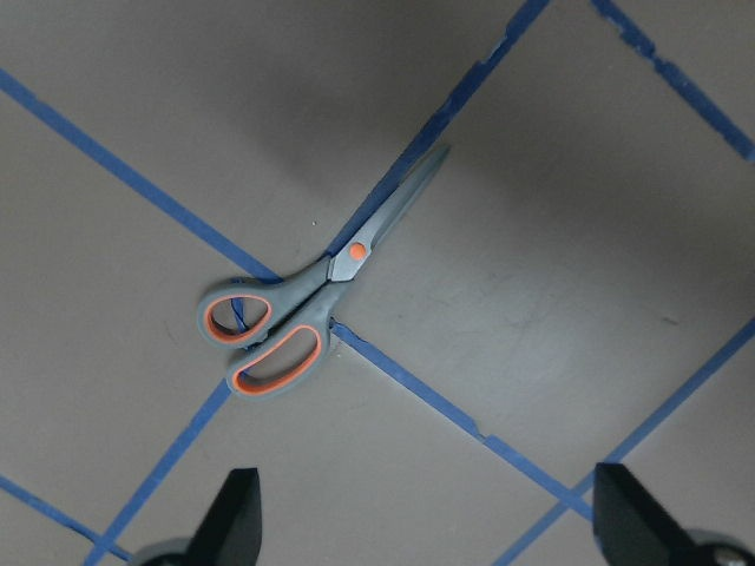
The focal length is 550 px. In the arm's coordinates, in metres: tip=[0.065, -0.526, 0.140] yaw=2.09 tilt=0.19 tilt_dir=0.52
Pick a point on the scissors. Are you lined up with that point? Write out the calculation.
Scissors: pixel (295, 307)
Spot straight below the gripper: (402, 310)
Gap right in the image ≈ -0.058 m
Gap up in the image ≈ 0.003 m
Image right, in the arm's axes = (cos(yaw), sin(yaw)) = (cos(2.09), sin(2.09)) = (-0.496, 0.868)
Image up, in the arm's axes = (-sin(yaw), cos(yaw)) = (-0.868, -0.496)
Move = gap right * image right + gap up * image up = -0.058 * (-0.496, 0.868) + 0.003 * (-0.868, -0.496) = (0.026, -0.052) m
New position = tip + move = (0.065, -0.526) + (0.026, -0.052) = (0.091, -0.578) m
Length of the move = sqrt(0.026^2 + (-0.052)^2) = 0.058 m
Lined up (within 0.02 m)? 0.058 >= 0.02, so no
